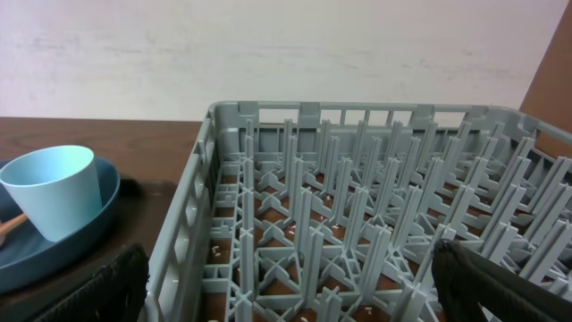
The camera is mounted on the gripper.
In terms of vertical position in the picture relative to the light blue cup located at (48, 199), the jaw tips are further down.
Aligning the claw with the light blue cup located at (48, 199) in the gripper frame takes 21.8 cm to the left and 7.3 cm down.
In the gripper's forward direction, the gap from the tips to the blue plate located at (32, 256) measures 10.8 cm.
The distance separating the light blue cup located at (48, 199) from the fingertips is 27.7 cm.
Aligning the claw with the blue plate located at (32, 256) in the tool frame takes 20.6 cm to the left and 9.8 cm down.
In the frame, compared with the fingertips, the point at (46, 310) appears lower.
